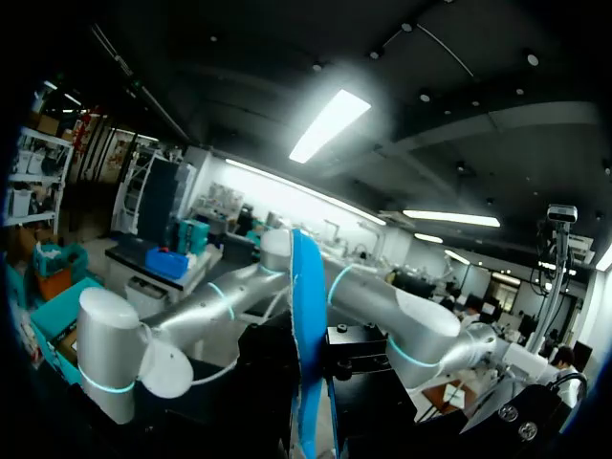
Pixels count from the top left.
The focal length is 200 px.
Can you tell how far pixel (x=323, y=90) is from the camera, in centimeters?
238.5
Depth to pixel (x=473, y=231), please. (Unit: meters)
4.662
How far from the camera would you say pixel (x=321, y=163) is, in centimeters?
564.1
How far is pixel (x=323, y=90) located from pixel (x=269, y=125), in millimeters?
2411
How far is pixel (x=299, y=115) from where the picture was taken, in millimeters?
3508
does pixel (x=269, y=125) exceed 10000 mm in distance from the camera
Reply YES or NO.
NO
